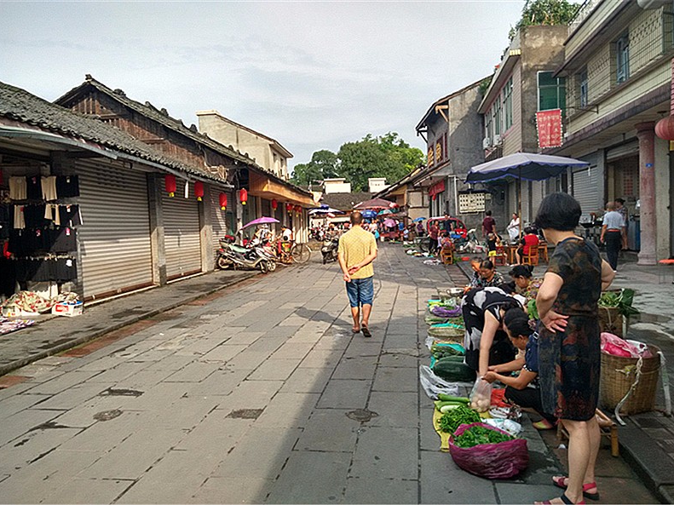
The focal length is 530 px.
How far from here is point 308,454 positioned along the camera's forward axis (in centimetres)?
353

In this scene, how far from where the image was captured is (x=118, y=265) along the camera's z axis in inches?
435

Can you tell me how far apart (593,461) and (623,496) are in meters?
0.29

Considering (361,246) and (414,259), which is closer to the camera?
(361,246)

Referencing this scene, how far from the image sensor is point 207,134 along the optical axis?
99.4ft

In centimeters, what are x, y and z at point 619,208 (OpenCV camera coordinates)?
(651, -102, 1216)

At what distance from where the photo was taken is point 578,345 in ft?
8.95

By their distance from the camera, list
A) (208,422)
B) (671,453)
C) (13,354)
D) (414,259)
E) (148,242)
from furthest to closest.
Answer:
(414,259) > (148,242) > (13,354) > (208,422) > (671,453)

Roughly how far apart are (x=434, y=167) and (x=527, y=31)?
12715mm

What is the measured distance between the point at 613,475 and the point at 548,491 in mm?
491

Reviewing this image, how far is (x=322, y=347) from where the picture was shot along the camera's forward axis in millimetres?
6453

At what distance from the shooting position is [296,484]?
313 centimetres

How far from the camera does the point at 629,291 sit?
515 centimetres

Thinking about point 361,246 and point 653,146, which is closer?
point 361,246

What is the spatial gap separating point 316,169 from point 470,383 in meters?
68.6

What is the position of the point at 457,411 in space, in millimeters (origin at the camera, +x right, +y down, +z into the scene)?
(899, 1192, 3948)

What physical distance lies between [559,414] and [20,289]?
9051mm

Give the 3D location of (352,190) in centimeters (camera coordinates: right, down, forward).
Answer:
(194, -789, 6688)

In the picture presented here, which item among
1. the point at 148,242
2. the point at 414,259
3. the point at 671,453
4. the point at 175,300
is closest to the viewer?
the point at 671,453

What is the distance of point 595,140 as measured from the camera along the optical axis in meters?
13.9

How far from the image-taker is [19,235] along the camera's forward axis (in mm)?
8878

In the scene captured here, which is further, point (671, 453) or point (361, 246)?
point (361, 246)

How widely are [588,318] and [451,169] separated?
24114 millimetres
